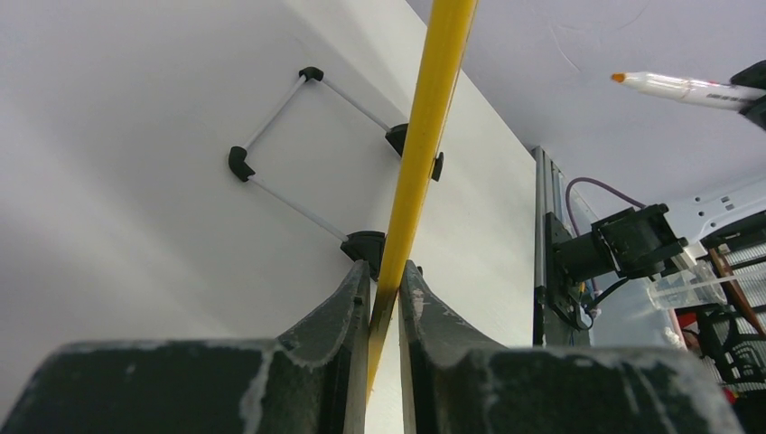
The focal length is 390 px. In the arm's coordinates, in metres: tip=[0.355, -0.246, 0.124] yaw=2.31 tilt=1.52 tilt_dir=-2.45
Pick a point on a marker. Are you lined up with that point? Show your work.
Marker: at (697, 92)
Spot straight below the gripper: (254, 344)
Gap right in the picture ≈ 0.081 m
Gap up in the picture ≈ 0.062 m
Picture right, in the arm's axes = (cos(yaw), sin(yaw)) = (cos(2.31), sin(2.31)) = (-0.674, 0.739)
Picture up, in the arm's axes = (-sin(yaw), cos(yaw)) = (-0.739, -0.674)
Move = gap right * picture right + gap up * picture up = 0.081 * (-0.674, 0.739) + 0.062 * (-0.739, -0.674) = (-0.100, 0.018) m
New position = tip + move = (0.355, -0.246) + (-0.100, 0.018) = (0.255, -0.228) m
Length of the move = sqrt((-0.100)^2 + 0.018^2) = 0.102 m
Lined up (within 0.02 m)? 0.102 >= 0.02, so no
